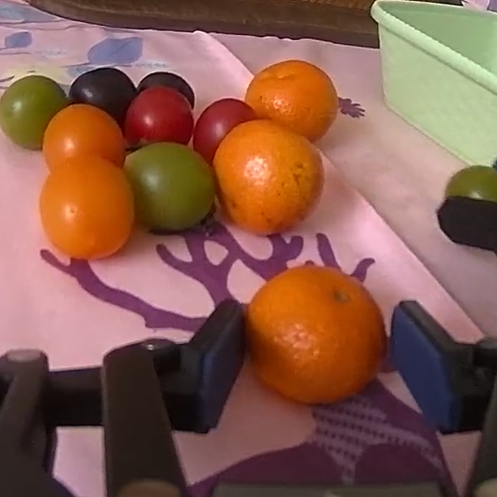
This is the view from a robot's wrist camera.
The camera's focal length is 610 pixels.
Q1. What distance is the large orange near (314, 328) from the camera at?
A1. 0.143 m

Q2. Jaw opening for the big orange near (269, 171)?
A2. 0.036 m

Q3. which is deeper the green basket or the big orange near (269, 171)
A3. The green basket

